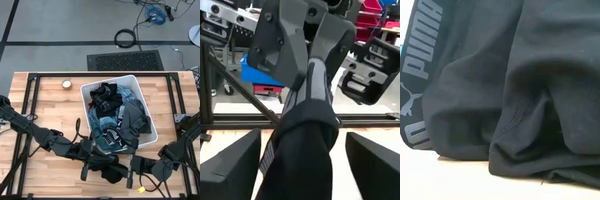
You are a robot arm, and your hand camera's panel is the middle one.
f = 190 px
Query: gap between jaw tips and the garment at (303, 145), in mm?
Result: 25 mm
